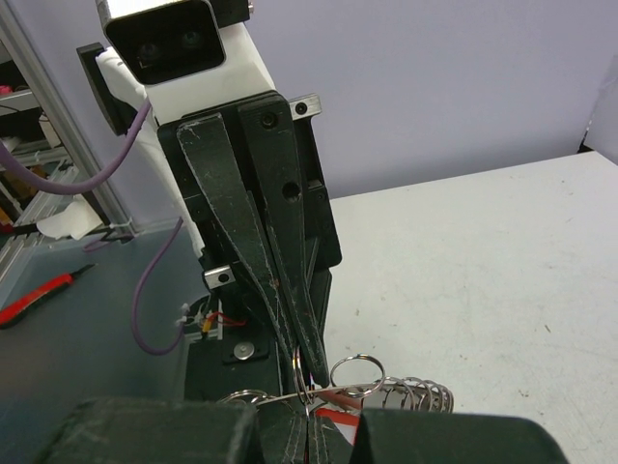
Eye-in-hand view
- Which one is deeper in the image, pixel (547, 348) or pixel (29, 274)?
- Pixel (29, 274).
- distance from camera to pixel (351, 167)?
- 79.2 cm.
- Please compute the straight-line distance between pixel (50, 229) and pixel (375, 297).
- 76.1 cm.
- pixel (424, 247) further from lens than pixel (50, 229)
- No.
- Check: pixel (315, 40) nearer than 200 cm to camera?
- Yes.
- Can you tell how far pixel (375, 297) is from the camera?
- 59.5 cm.
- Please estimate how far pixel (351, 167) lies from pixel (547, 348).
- 47.1 cm.
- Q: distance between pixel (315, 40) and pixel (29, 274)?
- 72.5 cm.
